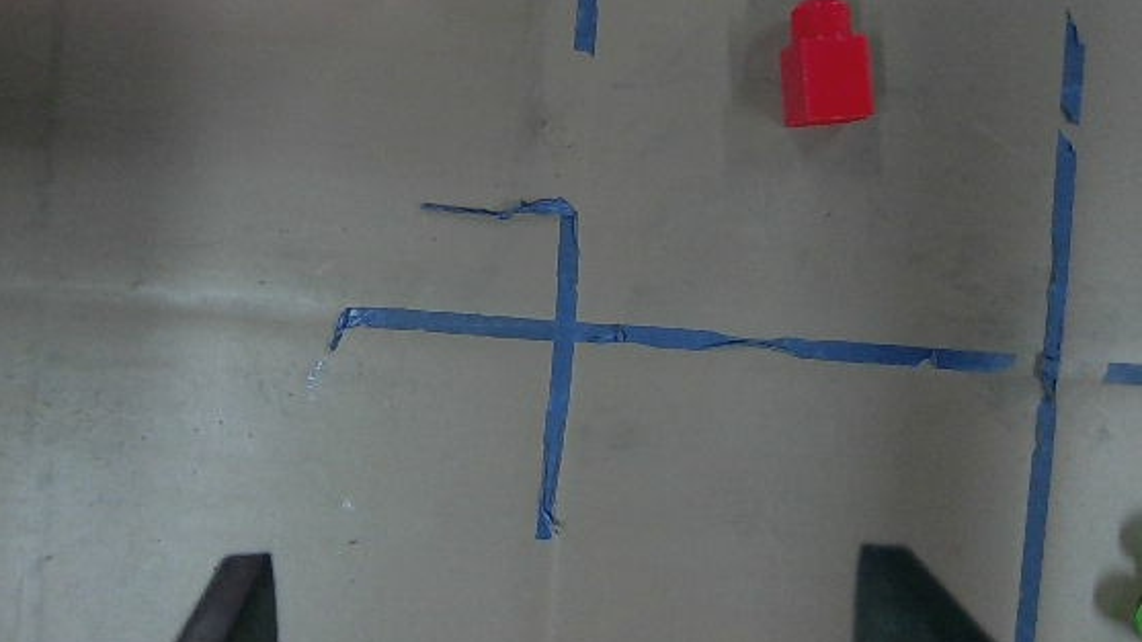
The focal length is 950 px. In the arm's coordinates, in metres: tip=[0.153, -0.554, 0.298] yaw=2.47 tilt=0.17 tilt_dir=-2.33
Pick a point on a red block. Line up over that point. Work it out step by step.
Red block: pixel (825, 62)
Spot straight below the gripper: (510, 381)
Gap right in the image ≈ 0.143 m
Gap up in the image ≈ 0.143 m
Image right, in the arm's axes = (cos(yaw), sin(yaw)) = (cos(2.47), sin(2.47)) = (-0.783, 0.622)
Image up, in the arm's axes = (-sin(yaw), cos(yaw)) = (-0.622, -0.783)
Move = gap right × image right + gap up × image up = 0.143 × (-0.783, 0.622) + 0.143 × (-0.622, -0.783) = (-0.201, -0.023) m
Target = tip + move = (0.153, -0.554) + (-0.201, -0.023) = (-0.048, -0.577) m
Length of the move = √((-0.201)² + (-0.023)²) = 0.202 m
Already lined up (within 0.02 m)? 0.202 ≥ 0.02, so no
